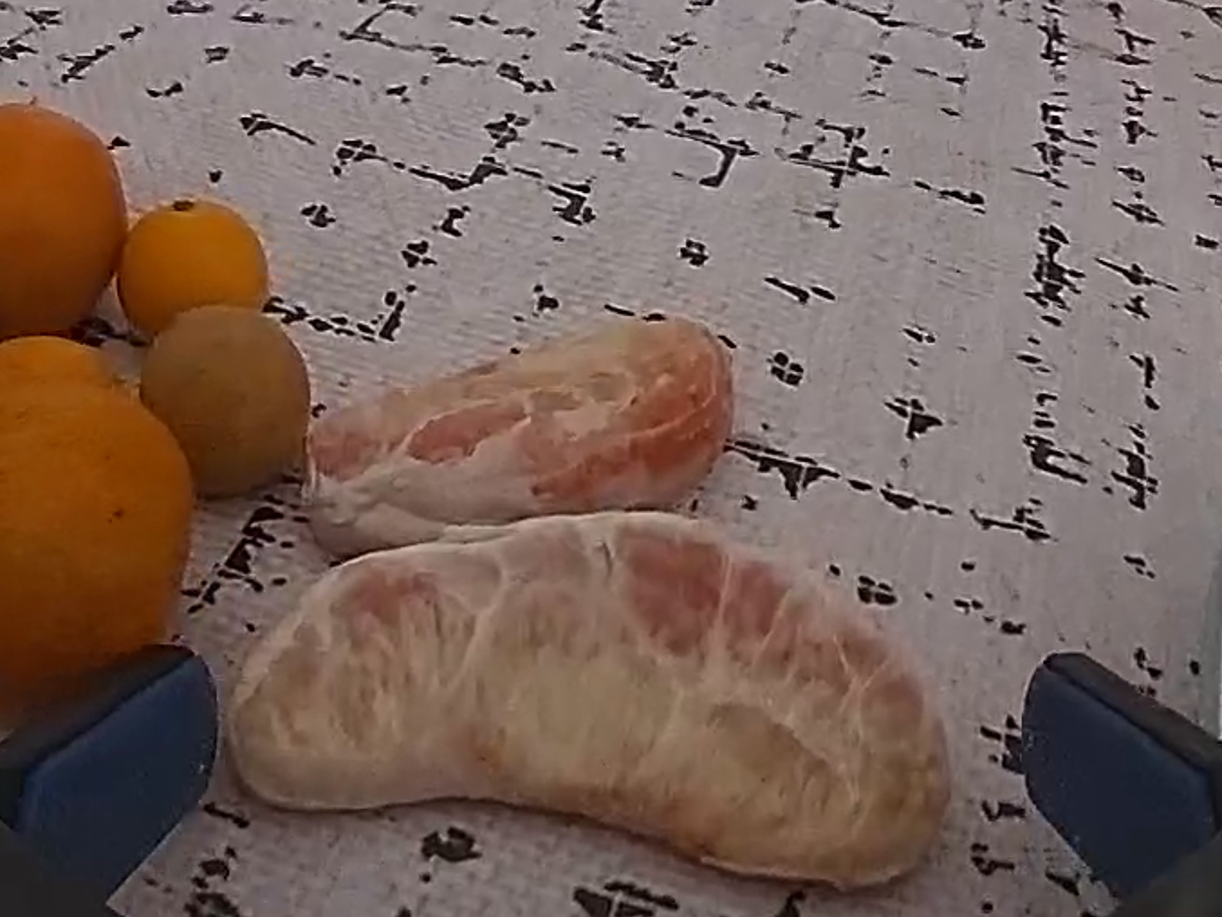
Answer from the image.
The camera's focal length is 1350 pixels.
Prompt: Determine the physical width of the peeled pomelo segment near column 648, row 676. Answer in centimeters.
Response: ~3.9 centimeters.

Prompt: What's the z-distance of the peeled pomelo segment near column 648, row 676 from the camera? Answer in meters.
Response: ~0.160 meters.

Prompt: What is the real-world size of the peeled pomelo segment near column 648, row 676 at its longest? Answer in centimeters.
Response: ~8.2 centimeters.

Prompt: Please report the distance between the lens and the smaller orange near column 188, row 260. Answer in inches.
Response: ~7.8 inches.

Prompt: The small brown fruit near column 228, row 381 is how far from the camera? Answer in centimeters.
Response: ~18.2 centimeters.

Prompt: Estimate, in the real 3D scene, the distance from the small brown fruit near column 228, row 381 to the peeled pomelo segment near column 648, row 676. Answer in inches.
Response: ~2.8 inches.

